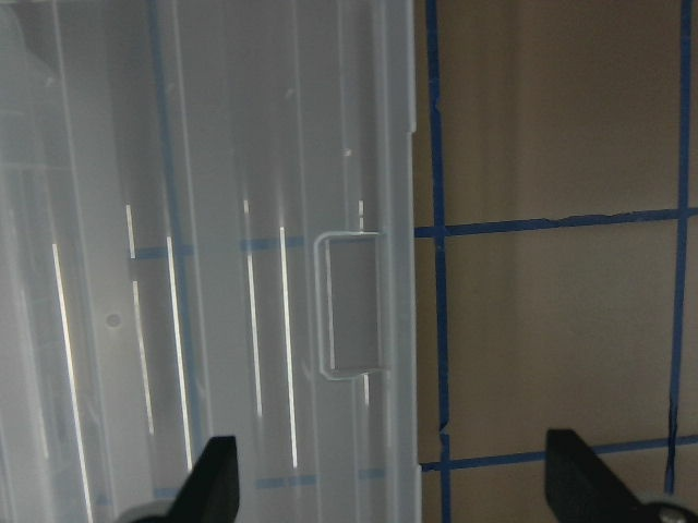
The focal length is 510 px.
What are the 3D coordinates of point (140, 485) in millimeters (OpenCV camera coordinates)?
(-207, 220, 497)

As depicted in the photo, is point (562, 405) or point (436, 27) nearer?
point (436, 27)

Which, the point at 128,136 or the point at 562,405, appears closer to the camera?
the point at 128,136

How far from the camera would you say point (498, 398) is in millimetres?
507

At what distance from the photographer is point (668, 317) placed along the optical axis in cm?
50.3

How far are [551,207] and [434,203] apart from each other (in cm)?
11.1

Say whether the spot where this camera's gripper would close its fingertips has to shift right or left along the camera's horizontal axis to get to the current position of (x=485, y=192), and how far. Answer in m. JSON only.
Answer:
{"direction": "right", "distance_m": 0.113}

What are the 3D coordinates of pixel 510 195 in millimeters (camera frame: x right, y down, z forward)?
(149, -62, 473)

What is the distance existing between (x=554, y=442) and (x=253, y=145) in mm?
376

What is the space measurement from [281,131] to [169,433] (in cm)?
30.7

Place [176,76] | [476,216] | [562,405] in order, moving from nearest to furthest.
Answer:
[176,76] < [476,216] < [562,405]

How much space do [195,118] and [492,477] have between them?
17.89 inches

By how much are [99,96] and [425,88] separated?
283mm

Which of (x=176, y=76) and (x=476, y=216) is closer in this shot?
(x=176, y=76)

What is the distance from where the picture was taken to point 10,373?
0.469 metres

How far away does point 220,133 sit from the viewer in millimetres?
447

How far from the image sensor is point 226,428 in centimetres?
49.4

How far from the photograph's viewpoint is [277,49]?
1.440ft

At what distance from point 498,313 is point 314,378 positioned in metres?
0.189

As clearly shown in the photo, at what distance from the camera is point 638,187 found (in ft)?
1.571

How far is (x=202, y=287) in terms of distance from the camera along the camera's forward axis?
1.538 feet

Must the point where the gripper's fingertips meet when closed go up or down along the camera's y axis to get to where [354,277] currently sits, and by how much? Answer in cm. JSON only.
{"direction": "up", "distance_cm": 4.3}

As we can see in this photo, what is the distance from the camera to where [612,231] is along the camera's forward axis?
0.485 metres

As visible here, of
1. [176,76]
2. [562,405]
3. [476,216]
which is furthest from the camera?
[562,405]

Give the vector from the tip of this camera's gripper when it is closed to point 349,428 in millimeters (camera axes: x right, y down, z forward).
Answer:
(-13, 108, 343)

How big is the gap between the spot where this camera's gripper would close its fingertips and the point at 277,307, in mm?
327

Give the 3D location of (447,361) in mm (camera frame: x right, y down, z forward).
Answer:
(94, 98, 497)
